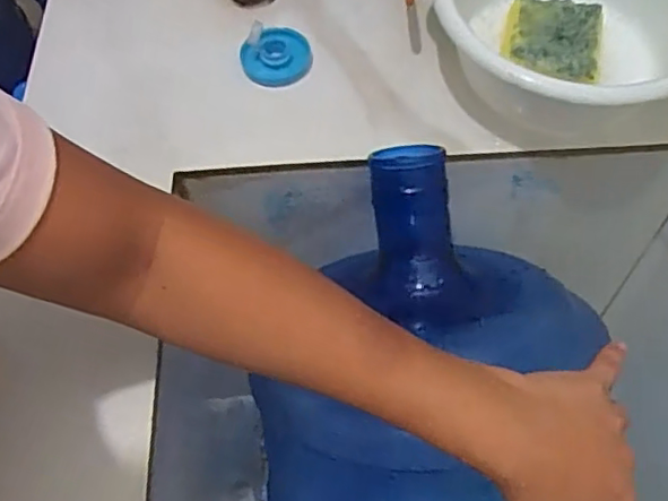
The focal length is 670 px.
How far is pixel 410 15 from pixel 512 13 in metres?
0.084

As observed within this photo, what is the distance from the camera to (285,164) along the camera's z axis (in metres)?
0.506

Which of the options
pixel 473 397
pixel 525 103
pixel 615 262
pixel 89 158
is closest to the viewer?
pixel 89 158

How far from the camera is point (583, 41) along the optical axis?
20.67 inches

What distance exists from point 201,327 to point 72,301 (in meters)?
0.064

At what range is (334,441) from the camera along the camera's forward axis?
422 mm

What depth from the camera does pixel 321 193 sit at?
0.532 m

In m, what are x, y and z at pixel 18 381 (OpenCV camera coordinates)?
(-0.191, 0.079, 0.405)

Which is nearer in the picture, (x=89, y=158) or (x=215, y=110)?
(x=89, y=158)

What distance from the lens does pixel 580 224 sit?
22.90 inches

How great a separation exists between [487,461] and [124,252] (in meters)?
0.207

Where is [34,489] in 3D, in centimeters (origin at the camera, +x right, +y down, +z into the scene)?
(-17.2, 13.6, 38.8)

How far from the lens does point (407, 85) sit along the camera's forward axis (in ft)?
1.795

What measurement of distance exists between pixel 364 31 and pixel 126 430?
374 millimetres

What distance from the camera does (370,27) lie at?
0.576 metres

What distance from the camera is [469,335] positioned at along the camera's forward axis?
1.396 ft

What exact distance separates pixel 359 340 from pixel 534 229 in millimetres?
300

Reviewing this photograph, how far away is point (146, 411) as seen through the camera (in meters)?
0.416

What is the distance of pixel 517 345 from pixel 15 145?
0.309 m

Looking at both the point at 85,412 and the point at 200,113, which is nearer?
the point at 85,412

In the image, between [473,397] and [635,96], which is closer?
[473,397]

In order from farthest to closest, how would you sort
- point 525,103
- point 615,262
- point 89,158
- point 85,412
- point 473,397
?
1. point 615,262
2. point 525,103
3. point 85,412
4. point 473,397
5. point 89,158

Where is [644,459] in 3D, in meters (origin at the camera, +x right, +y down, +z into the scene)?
(0.292, 0.196, 0.652)
